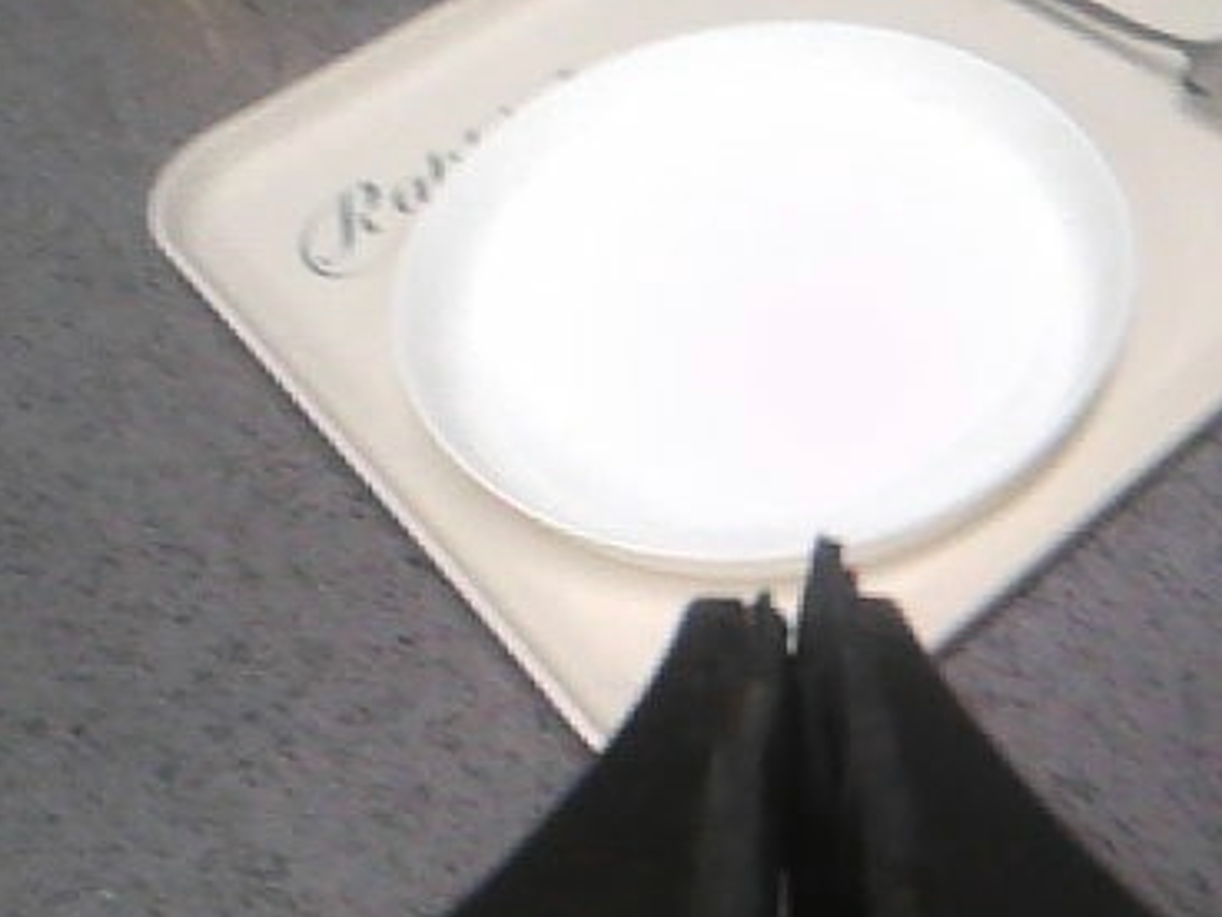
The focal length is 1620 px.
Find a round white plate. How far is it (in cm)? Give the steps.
Location: (772, 290)
Endpoints: (399, 363), (1130, 227)
Apparent span = √((1130 - 399)² + (363 - 227)²) = 744 px
True span ≈ 18.1 cm
Distance from the camera = focal length × true span / apparent span = 1620 × 18.1 / 744 = 39.4 cm
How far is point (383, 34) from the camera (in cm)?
52.4
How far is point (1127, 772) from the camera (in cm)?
32.4
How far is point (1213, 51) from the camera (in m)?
0.466
